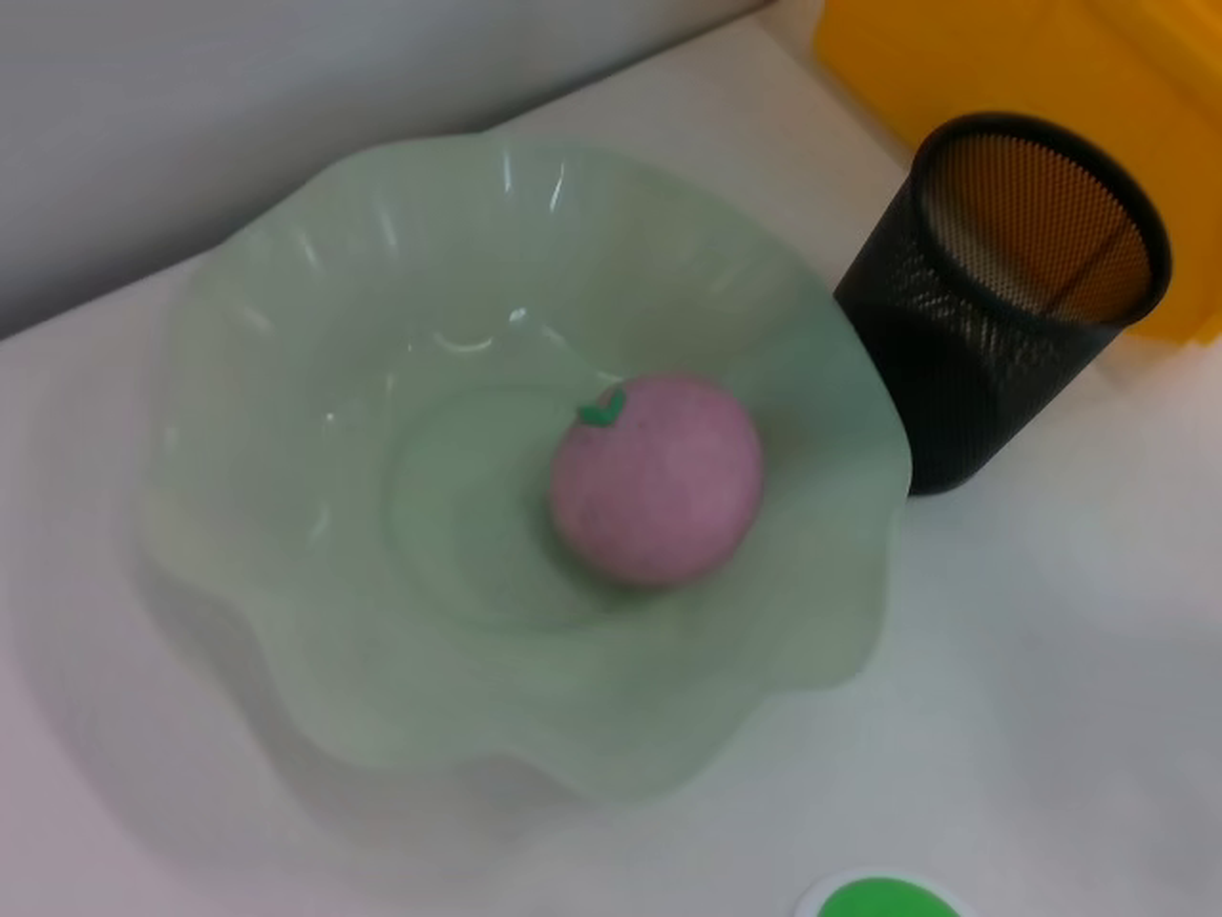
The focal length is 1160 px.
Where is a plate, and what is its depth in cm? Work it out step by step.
Pixel: (287, 384)
Endpoints: (165, 410), (896, 515)
Size in pixels = √((896 − 165)² + (515 − 410)²) = 739 px
Actual size ≈ 21.2 cm
Depth = focal length × actual size ÷ size in pixels = 1160 × 21.2 ÷ 739 = 33.3 cm
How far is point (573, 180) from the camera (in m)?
0.389
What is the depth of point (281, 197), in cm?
43.2
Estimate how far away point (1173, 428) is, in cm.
46.0
